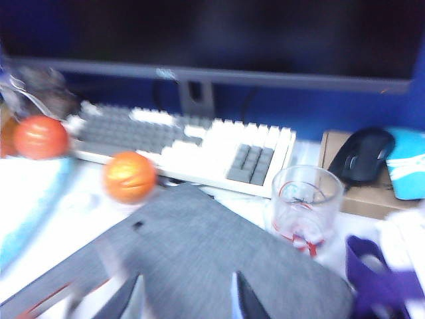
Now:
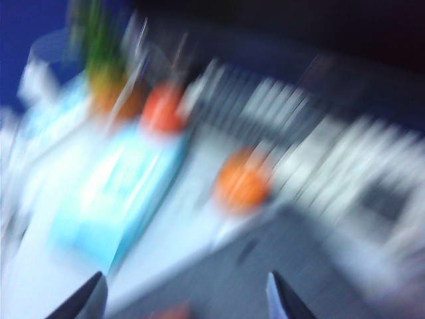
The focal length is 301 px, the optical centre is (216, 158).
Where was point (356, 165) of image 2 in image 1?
[227, 143]
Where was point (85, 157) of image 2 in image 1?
out of view
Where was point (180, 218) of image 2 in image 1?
[70, 222]
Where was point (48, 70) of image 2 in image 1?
out of view
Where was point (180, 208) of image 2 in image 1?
[69, 213]
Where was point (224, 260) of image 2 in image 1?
[115, 240]
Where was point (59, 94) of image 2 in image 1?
out of view
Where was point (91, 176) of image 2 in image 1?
out of view
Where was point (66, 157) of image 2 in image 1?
out of view
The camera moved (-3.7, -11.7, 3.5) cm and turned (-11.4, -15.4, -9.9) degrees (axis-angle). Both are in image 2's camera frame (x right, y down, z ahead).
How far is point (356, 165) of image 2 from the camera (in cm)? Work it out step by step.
Same point in image 1: (227, 143)
Lens distortion: small
With the camera's turn undone = (227, 143) rotated by (11.4, 15.4, 9.9) degrees = (321, 89)
Disparity in y = 89 − 165 = -76 px
Pixels from centre = 89 − 158 = -69 px
Depth = (focal length × move down − pixels from centre × move ahead) ÷ disparity = (301 × (-11.7) − (-69) × 3.5) ÷ (-76) = (-3521.7 − (-241.5)) ÷ (-76) = -3280.2 ÷ (-76) = 43.2 cm
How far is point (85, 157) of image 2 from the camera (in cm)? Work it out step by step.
Same point in image 1: out of view, so can't triangulate
Estimated depth ≈ 56.5 cm
